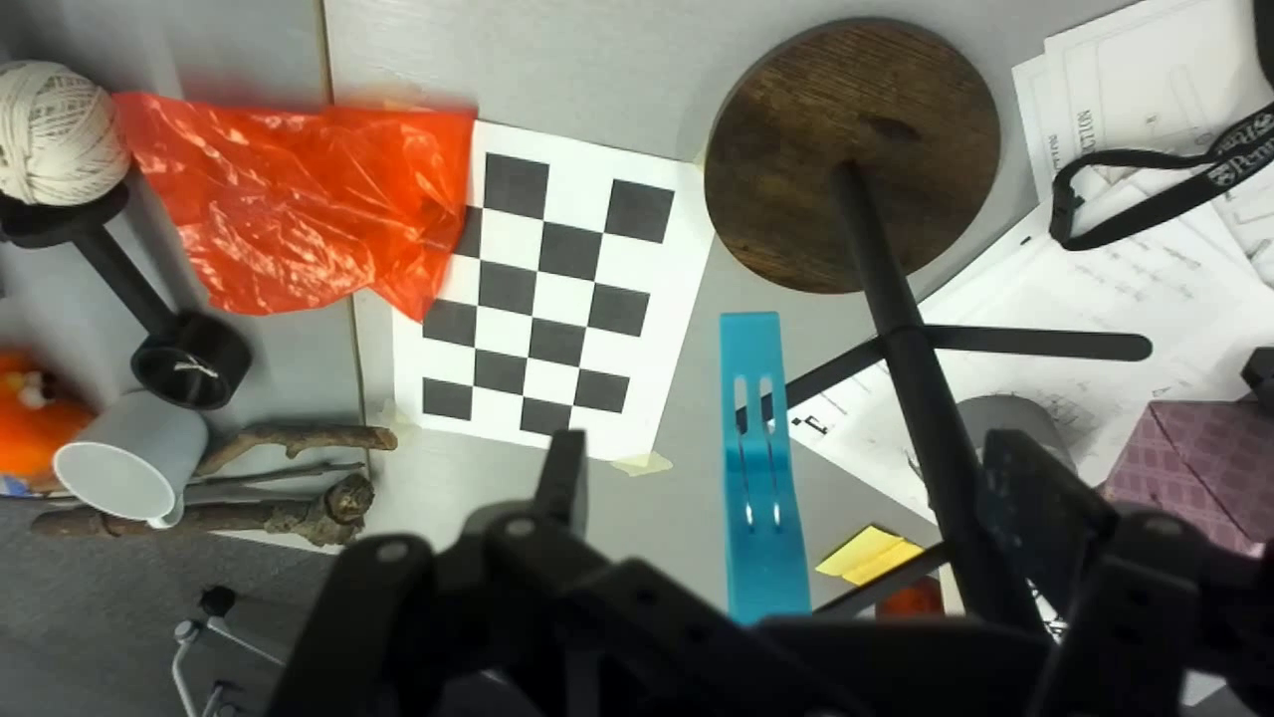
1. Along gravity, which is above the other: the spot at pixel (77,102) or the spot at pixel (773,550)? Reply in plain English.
The spot at pixel (773,550) is higher.
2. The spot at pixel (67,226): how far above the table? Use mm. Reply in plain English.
It's 66 mm up.
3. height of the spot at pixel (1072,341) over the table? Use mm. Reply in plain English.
It's 203 mm up.
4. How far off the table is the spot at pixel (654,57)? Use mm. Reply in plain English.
It's 0 mm up.
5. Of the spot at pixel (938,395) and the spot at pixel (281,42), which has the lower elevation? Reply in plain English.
It's the spot at pixel (281,42).
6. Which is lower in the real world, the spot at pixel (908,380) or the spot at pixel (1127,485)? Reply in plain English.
It's the spot at pixel (1127,485).
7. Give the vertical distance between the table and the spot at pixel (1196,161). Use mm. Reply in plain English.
It's 19 mm up.
